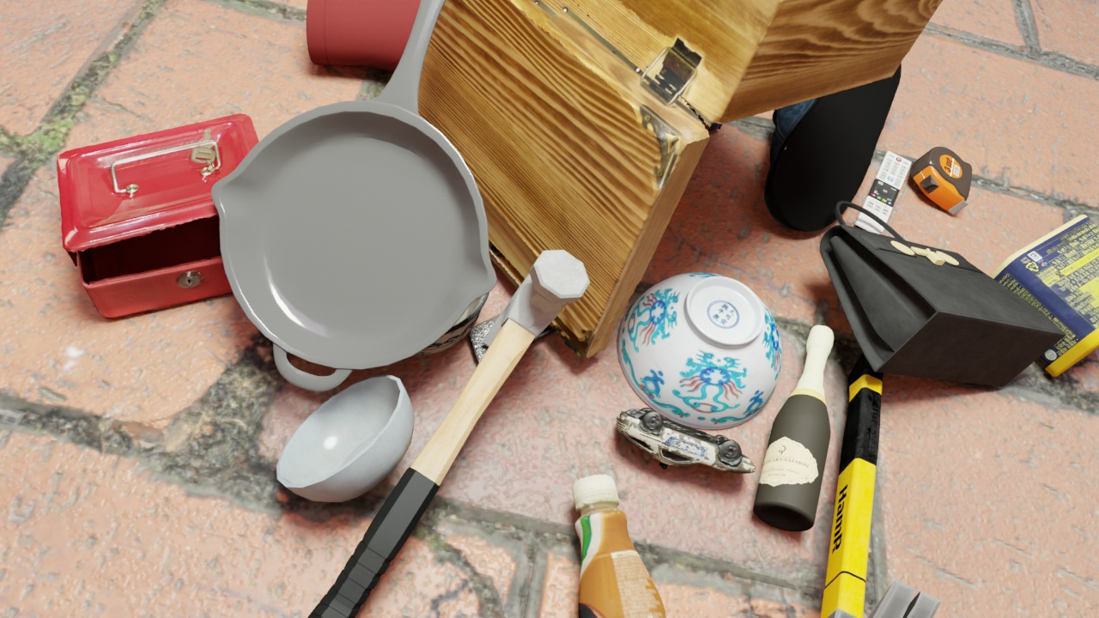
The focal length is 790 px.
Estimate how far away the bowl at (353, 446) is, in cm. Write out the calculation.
Endpoints: (290, 491), (401, 381)
Real span ≈ 11.2 cm
Span in pixels = √((401 − 290)² + (491 − 381)²) = 156 px
Distance = focal length × real span / span in pixels = 790 × 11.2 / 156 = 56.7 cm
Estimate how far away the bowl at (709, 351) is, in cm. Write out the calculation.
Endpoints: (617, 351), (782, 351)
Real span ≈ 13.8 cm
Span in pixels = 782 − 617 = 165 px
Distance = focal length × real span / span in pixels = 790 × 13.8 / 165 = 66.1 cm
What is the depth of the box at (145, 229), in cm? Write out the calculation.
Endpoints: (157, 132), (157, 310)
Real span ≈ 14.5 cm
Span in pixels = 310 − 132 = 178 px
Distance = focal length × real span / span in pixels = 790 × 14.5 / 178 = 64.4 cm
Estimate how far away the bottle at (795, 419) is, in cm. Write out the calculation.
Endpoints: (820, 325), (781, 529)
Real span ≈ 17.1 cm
Span in pixels = √((820 − 781)² + (529 − 325)²) = 208 px
Distance = focal length × real span / span in pixels = 790 × 17.1 / 208 = 64.9 cm
